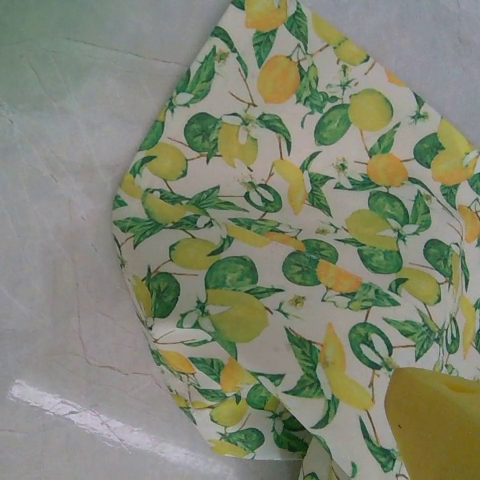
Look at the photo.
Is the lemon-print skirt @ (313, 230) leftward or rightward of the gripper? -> Right
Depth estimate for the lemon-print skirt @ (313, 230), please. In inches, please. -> 8.1 inches
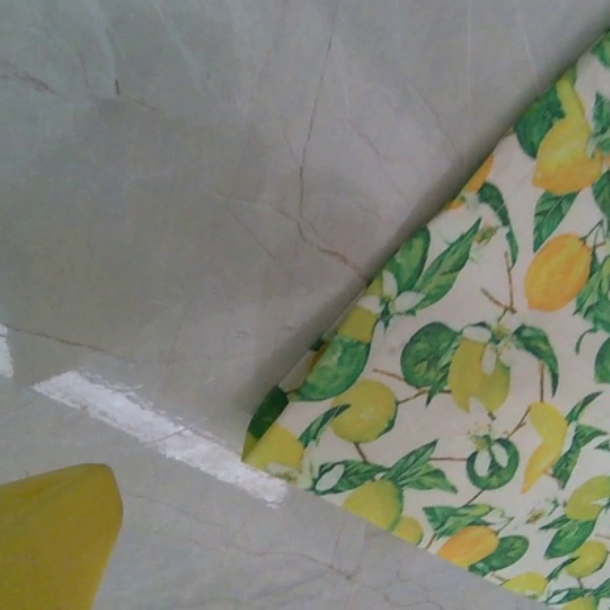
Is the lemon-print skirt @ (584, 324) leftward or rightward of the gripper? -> Right
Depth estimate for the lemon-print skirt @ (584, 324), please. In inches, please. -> 6.4 inches
